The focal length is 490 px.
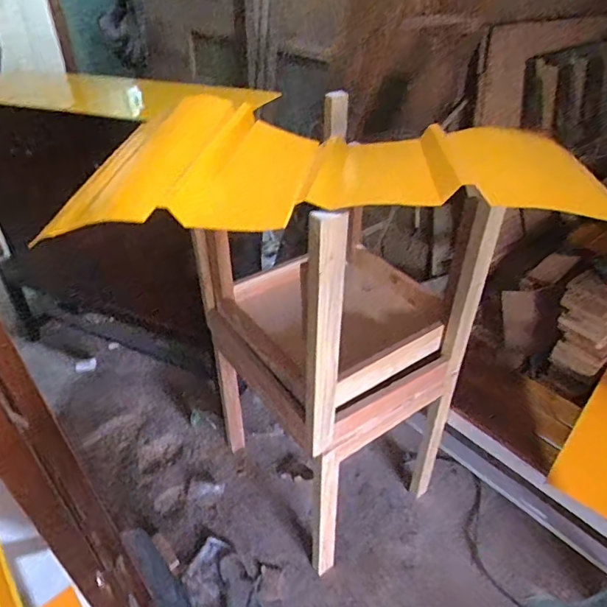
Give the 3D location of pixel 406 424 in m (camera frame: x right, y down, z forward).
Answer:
(0.401, 0.470, 1.910)

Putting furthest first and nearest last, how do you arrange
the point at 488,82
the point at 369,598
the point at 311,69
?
the point at 311,69 → the point at 488,82 → the point at 369,598

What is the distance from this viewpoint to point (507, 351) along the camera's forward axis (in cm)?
189.0

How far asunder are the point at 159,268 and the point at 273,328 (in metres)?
1.108

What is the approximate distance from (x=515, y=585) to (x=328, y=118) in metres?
1.550

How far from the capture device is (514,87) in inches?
67.32

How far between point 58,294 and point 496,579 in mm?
2298

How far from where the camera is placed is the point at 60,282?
2.506m

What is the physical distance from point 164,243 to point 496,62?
1.428 meters

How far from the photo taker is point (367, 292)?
5.532ft

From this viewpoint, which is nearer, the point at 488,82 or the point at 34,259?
the point at 488,82

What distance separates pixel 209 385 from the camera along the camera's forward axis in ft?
7.172

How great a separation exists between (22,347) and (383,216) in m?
1.962

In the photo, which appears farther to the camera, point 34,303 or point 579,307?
point 34,303

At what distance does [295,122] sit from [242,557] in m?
1.832

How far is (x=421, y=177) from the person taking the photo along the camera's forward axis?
1.114 metres

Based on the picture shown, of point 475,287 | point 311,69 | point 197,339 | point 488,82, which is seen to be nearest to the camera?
point 475,287

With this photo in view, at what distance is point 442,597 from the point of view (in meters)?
1.545

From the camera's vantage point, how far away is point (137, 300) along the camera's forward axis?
231.9cm

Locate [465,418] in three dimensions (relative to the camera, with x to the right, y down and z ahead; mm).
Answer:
(494, 352, 1507)

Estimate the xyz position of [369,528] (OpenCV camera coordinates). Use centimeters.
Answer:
(22.8, 77.7, 170.2)

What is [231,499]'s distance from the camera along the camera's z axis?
1797mm

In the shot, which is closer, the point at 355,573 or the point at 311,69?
the point at 355,573
